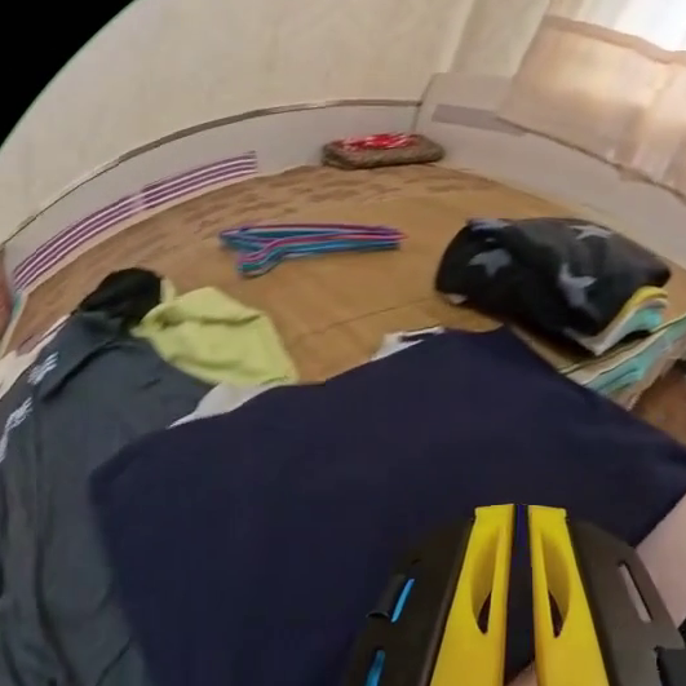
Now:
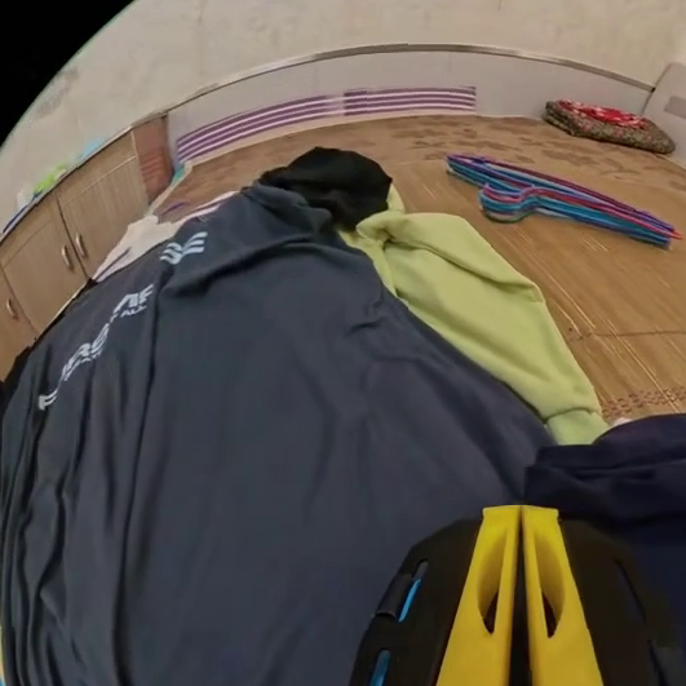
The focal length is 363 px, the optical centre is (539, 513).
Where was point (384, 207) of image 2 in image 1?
[159, 301]
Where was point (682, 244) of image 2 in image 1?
[413, 241]
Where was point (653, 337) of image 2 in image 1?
[356, 321]
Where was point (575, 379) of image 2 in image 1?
[284, 369]
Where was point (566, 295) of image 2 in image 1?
[292, 316]
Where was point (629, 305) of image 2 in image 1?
[343, 305]
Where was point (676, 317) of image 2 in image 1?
[384, 300]
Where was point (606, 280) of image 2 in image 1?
[328, 293]
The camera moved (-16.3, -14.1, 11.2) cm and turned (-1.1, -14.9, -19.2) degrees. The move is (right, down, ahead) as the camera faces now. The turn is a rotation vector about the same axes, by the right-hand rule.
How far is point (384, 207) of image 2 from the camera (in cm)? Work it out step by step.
In image 1: (159, 301)
Lens distortion: too large to triangulate
Depth ≈ 28.5 cm
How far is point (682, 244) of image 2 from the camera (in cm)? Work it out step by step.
In image 1: (413, 241)
Lens distortion: too large to triangulate
Depth ≈ 55.9 cm
